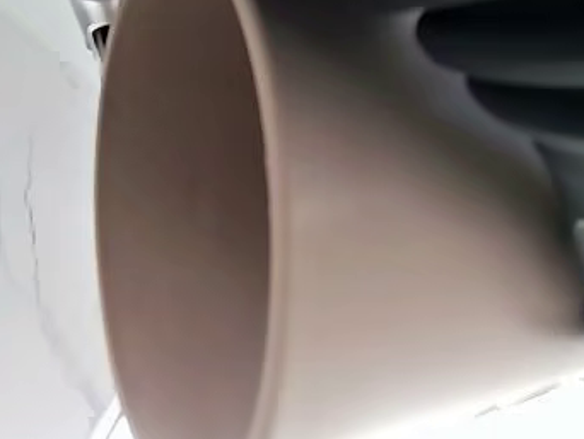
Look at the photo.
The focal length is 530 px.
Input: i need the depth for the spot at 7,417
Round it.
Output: Looks like 73 centimeters.
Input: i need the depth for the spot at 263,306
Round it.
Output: Looks like 13 centimeters.
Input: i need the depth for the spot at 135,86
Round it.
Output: Looks like 12 centimeters.
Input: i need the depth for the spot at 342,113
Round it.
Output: Looks like 7 centimeters.
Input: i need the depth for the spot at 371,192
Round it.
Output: Looks like 7 centimeters.
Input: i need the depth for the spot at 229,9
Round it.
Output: Looks like 10 centimeters.
